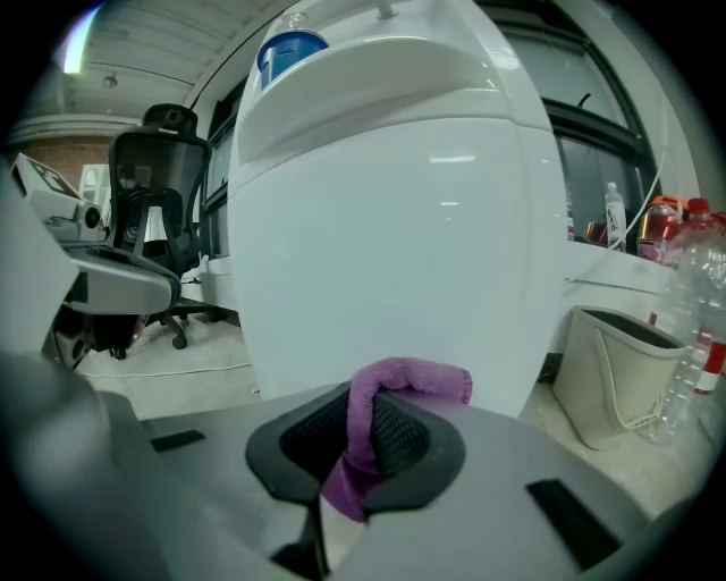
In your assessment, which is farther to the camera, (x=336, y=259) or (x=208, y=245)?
(x=208, y=245)

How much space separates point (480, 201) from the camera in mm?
68

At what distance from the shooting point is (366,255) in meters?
0.098

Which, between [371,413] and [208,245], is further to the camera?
[208,245]

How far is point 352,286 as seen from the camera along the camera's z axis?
0.346 ft

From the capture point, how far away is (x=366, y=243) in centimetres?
9.6

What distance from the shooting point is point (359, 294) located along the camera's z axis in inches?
4.14

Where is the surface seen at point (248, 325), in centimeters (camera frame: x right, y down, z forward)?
(-12.2, 3.1, 16.1)

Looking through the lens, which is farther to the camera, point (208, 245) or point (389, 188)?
point (208, 245)

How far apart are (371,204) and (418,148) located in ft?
0.134

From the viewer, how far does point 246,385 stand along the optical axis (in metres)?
0.429

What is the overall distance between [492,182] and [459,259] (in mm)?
43

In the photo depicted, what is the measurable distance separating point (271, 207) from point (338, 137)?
7.2 cm

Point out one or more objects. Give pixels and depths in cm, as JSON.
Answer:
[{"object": "purple cloth", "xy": [411, 381], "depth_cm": 9.1}]

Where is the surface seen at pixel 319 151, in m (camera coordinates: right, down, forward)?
(-0.030, -0.097, 0.094)

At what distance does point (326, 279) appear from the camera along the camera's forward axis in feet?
0.366

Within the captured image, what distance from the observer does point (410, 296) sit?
9.4cm

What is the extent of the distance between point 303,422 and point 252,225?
0.504 feet
